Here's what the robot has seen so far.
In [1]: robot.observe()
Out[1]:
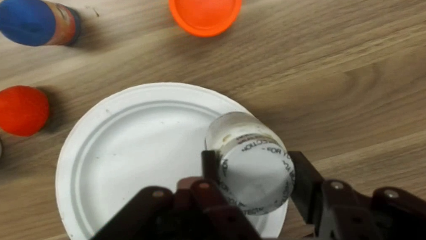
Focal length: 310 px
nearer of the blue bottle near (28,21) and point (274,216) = The blue bottle near (28,21).
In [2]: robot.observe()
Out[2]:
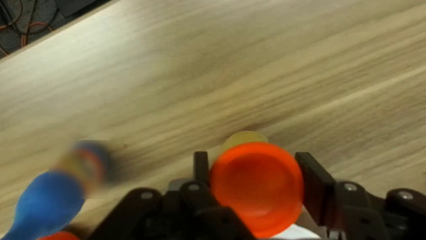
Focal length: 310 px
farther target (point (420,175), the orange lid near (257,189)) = Point (420,175).
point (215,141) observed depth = 0.229 m.
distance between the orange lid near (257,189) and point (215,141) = 0.076 m.
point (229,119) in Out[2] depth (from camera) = 0.224 m.
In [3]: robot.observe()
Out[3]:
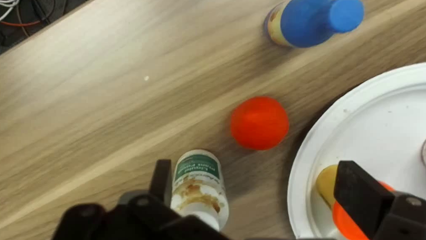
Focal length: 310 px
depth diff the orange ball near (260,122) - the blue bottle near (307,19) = 0.051 m.
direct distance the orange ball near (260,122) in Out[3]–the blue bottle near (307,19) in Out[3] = 0.079 m.
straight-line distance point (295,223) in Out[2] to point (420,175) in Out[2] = 0.099 m.
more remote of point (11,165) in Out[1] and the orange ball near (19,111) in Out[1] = Point (11,165) in Out[1].
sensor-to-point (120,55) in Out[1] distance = 0.273 m.
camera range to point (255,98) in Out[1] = 0.289 m.
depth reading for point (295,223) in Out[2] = 0.249 m.
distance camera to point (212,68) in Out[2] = 0.214 m.
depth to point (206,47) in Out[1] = 0.275 m.
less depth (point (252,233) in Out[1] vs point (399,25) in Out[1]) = Point (252,233) in Out[1].
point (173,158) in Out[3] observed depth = 0.276 m.
